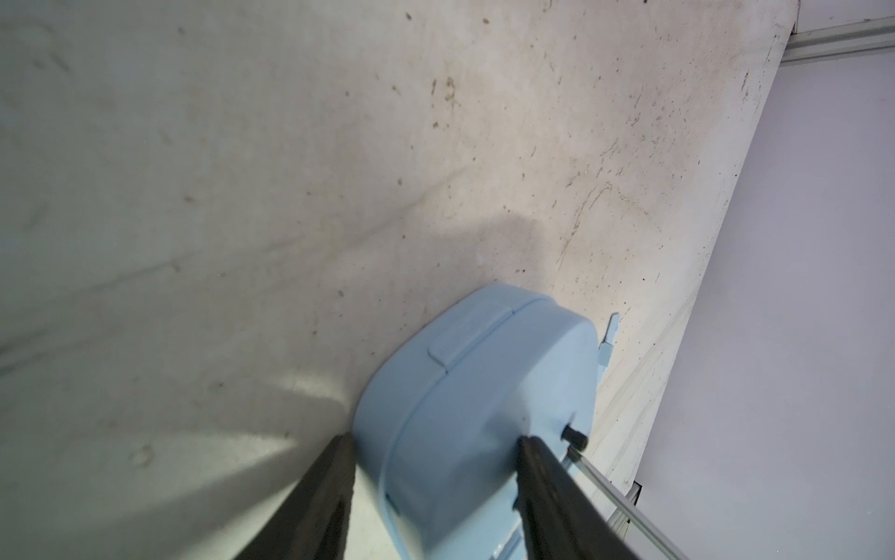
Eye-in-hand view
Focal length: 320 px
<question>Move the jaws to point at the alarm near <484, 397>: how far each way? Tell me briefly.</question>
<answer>About 0.011 meters to the right and 0.025 meters up.</answer>
